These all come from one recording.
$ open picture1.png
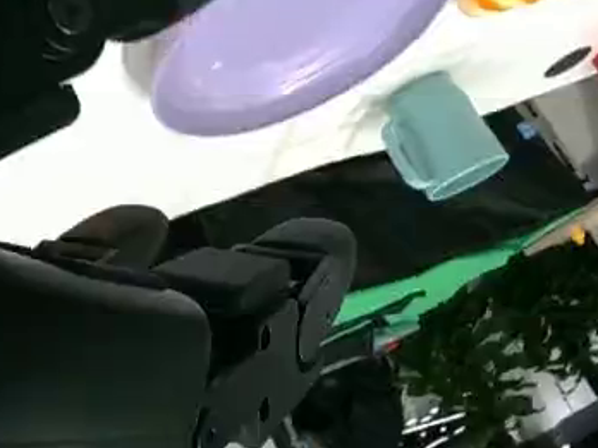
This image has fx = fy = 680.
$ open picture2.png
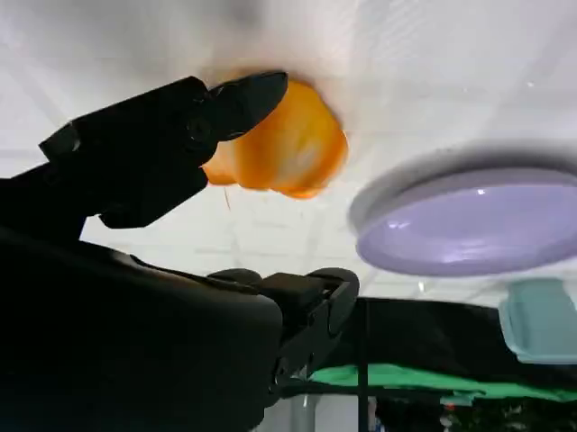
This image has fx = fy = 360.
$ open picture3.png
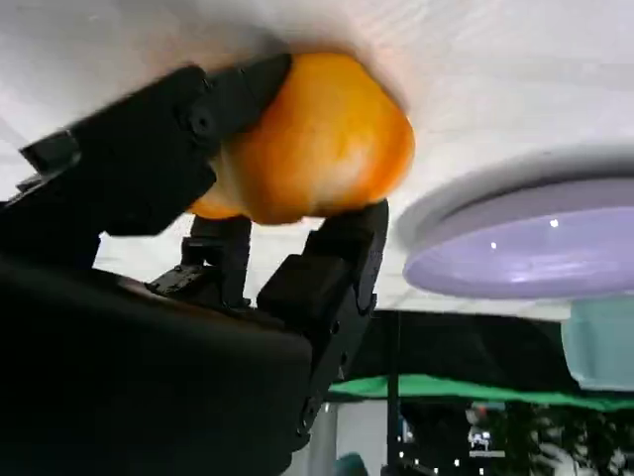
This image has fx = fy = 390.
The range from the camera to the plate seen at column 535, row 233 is 0.267m.
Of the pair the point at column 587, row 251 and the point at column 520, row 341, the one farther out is the point at column 520, row 341.
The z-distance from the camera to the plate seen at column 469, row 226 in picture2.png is 0.324m.
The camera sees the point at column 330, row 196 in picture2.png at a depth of 0.290m.
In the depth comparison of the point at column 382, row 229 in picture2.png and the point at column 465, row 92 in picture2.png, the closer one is the point at column 465, row 92 in picture2.png.
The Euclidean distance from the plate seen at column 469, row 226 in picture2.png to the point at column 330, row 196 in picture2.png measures 0.139m.
